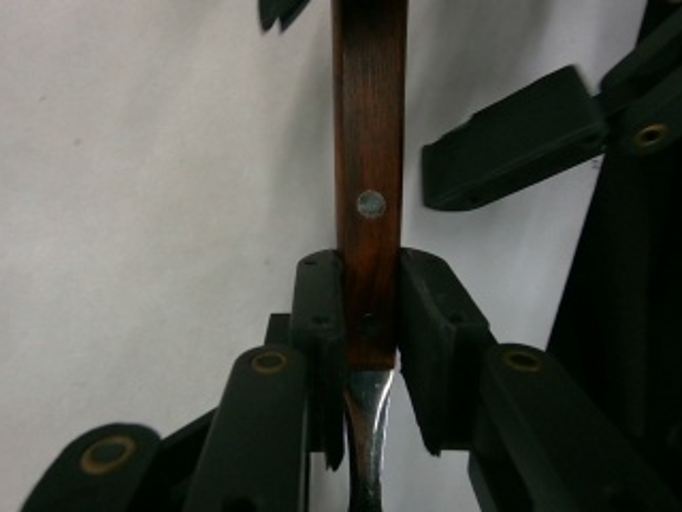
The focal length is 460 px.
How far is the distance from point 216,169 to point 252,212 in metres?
0.01

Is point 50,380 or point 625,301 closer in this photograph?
point 50,380

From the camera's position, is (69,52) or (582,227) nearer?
(69,52)

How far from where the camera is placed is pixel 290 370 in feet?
0.21

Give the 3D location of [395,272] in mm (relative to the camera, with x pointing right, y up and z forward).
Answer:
(10, -3, 88)

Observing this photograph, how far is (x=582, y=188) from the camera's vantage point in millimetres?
147

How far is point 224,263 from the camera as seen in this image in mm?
121

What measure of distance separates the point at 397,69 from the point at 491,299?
81 mm

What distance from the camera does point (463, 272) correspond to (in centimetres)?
13.6

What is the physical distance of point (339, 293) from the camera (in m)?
0.08

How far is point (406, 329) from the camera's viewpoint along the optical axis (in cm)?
8.8

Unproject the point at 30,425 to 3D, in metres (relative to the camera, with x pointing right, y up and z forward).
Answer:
(-0.075, -0.041, 0.109)

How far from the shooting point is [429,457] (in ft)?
0.43

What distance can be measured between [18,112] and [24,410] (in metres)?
0.07

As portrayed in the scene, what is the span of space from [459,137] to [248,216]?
58 millimetres

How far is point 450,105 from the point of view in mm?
136

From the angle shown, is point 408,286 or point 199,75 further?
point 199,75

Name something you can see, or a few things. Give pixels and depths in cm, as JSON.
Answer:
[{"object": "dark wooden handle", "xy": [367, 161], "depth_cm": 8.4}]
